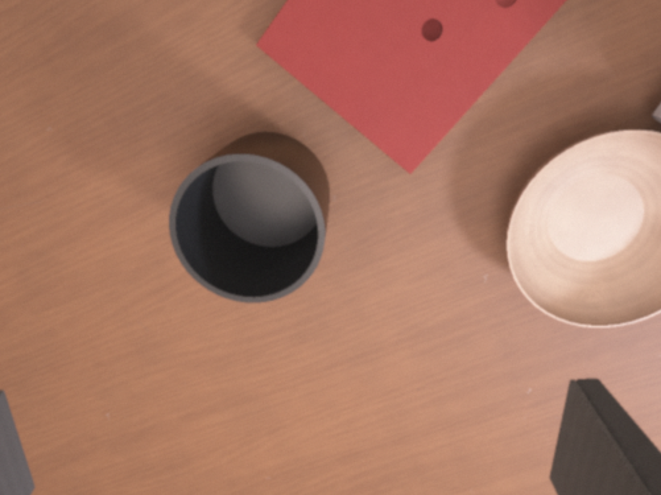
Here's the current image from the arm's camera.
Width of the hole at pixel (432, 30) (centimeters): 1.4cm
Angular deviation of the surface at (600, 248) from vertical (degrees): 90°
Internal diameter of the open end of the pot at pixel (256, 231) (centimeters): 9.3cm
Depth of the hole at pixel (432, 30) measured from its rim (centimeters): 1.0cm
